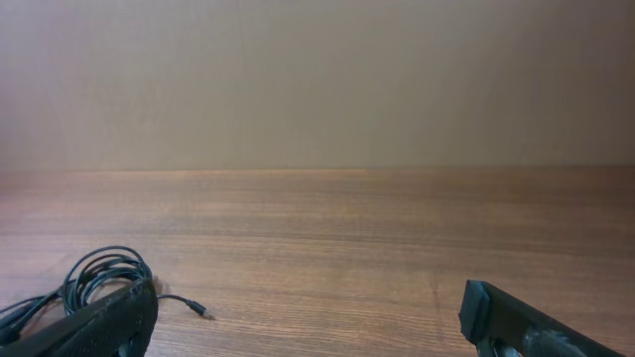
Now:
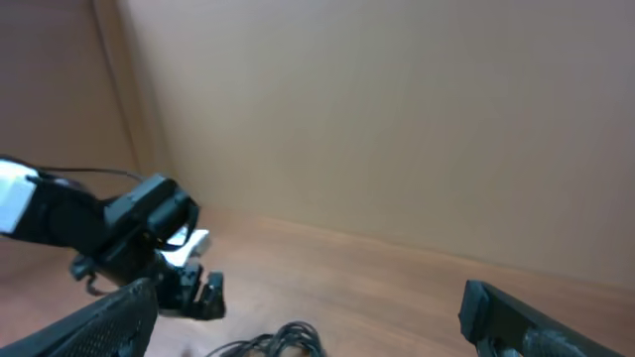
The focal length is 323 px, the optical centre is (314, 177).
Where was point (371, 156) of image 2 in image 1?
[198, 69]
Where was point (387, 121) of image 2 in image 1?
[208, 23]
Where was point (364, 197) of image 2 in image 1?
[199, 122]
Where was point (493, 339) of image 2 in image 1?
on the gripper
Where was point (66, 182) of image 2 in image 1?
moved
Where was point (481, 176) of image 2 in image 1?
[312, 75]
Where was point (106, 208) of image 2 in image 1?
moved
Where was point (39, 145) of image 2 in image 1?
out of view
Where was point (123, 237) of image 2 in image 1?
moved
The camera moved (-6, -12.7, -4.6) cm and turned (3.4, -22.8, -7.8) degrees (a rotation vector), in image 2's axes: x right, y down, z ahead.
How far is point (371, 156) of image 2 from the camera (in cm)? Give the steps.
Match in image 1: (198, 69)
Lens distortion: small
With the camera's turn undone = (198, 69) rotated by (-3.4, 22.8, 7.8) degrees = (345, 90)
Parallax in y = 90 - 156 = -66 px
Pixels from centre = 90 - 177 = -87 px
Depth = (focal length · move down - pixels from centre · move ahead) / parallax = (323 · (-12.7) - (-87) · (-4.6)) / (-66) = (-4102.1 - 400.2) / (-66) = -4502.3 / (-66) = 68.2 cm
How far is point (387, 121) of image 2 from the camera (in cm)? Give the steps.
Match in image 1: (208, 23)
Lens distortion: small
With the camera's turn undone = (208, 23) rotated by (-3.4, 22.8, 7.8) degrees = (360, 47)
Parallax in y = 47 - 121 = -74 px
Pixels from centre = 47 - 177 = -130 px
Depth = (focal length · move down - pixels from centre · move ahead) / parallax = (323 · (-12.7) - (-130) · (-4.6)) / (-74) = (-4102.1 - 598) / (-74) = -4700.1 / (-74) = 63.5 cm
